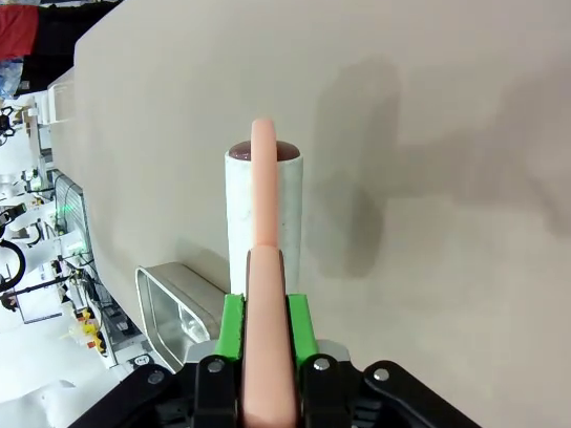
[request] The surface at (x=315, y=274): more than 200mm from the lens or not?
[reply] yes
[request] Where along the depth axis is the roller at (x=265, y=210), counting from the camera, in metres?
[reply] Maybe 0.163m.
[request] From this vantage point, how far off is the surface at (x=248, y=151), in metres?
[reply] About 0.192m from the camera.
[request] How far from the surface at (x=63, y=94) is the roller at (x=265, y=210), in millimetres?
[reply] ~1770mm
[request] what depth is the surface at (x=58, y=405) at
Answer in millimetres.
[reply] 667mm or so.
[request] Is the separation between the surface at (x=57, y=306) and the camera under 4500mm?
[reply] yes
